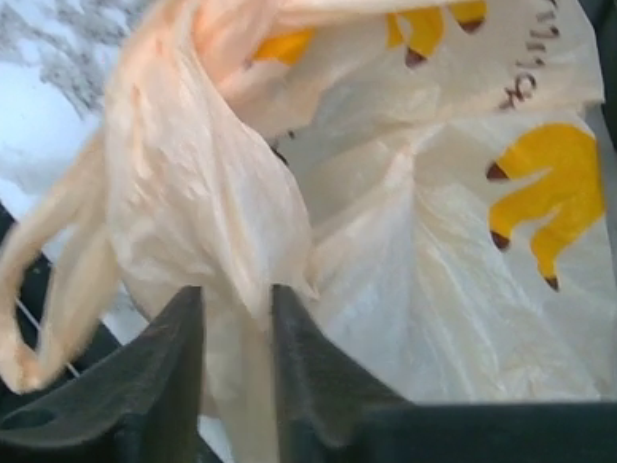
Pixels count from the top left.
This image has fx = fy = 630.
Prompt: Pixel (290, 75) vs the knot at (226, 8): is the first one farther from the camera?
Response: Yes.

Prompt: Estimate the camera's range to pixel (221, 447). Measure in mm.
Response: Relative to the camera, pixel (221, 447) sits at a depth of 311 millimetres.

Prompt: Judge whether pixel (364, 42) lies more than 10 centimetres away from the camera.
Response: Yes.

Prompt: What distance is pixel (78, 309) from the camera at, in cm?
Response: Looking through the camera, pixel (78, 309) is about 17.7 centimetres away.

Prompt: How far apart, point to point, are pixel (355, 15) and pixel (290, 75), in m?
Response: The real-world distance between pixel (355, 15) and pixel (290, 75) is approximately 0.028 metres.

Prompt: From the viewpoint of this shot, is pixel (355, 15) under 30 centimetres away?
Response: Yes.

